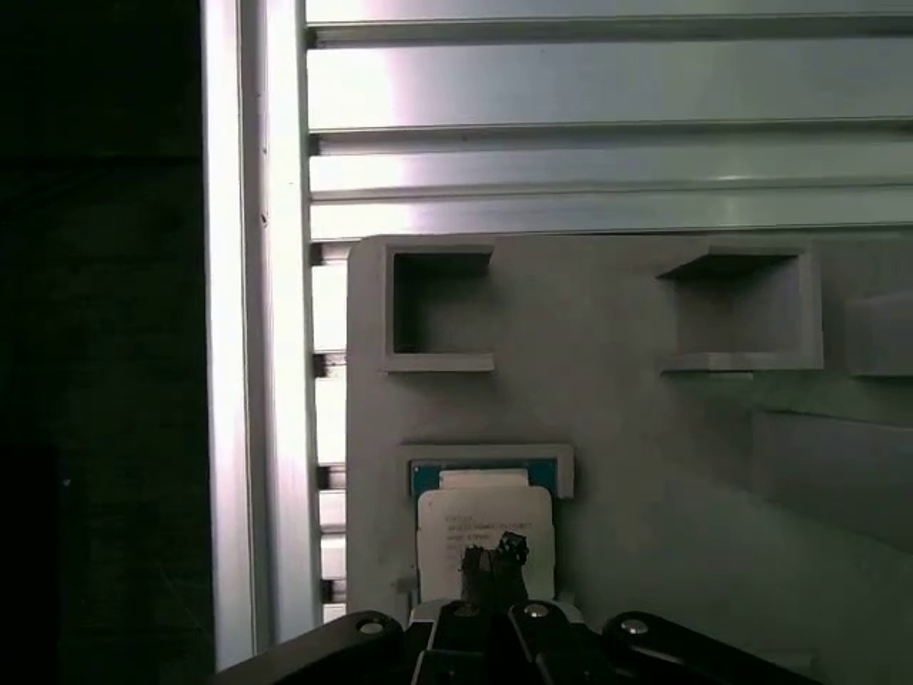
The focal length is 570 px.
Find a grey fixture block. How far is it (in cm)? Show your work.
Position in the image: (746, 298)
Opposite edges: (677, 308), (821, 305)
Apparent span = √((821 - 677)² + (308 - 305)²) = 144 px
Actual span ≈ 4.7 cm
Depth = focal length × actual span / apparent span = 570 × 4.7 / 144 = 18.6 cm
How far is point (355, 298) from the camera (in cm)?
19.8
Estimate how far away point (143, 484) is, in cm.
101.4
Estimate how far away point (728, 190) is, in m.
0.207
